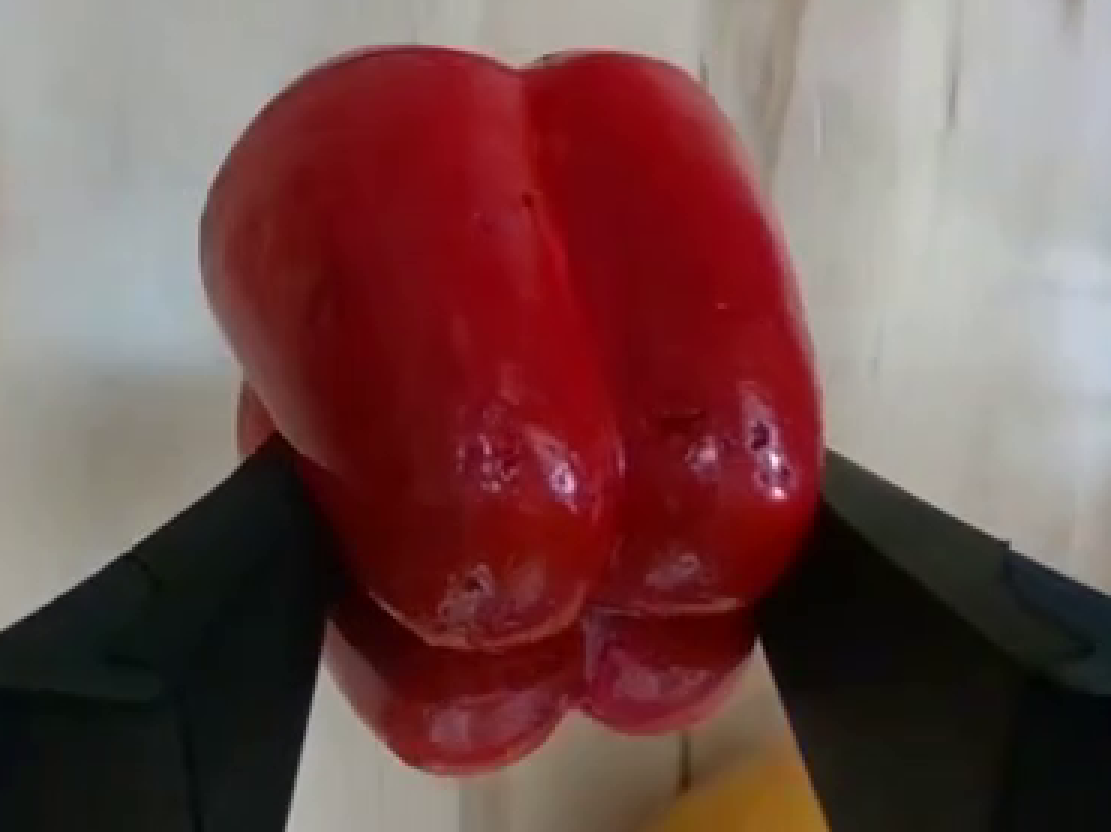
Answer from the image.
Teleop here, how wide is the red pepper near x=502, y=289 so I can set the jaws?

5 centimetres.

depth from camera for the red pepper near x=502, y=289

9 centimetres.

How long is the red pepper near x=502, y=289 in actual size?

8 centimetres.

